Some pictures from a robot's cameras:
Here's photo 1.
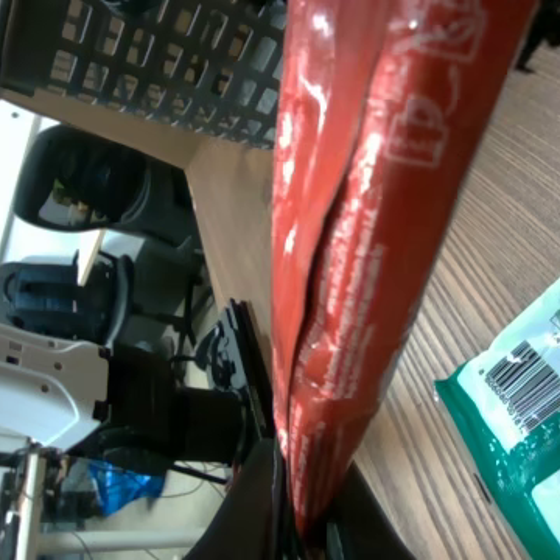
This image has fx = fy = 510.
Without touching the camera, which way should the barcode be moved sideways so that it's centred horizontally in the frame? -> left
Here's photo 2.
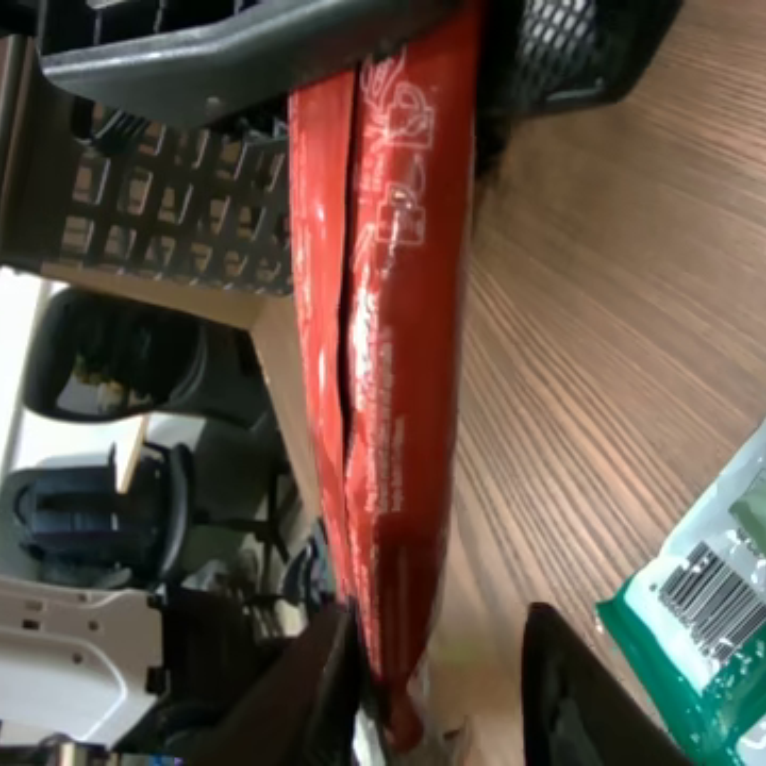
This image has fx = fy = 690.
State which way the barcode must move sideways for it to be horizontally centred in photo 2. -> left
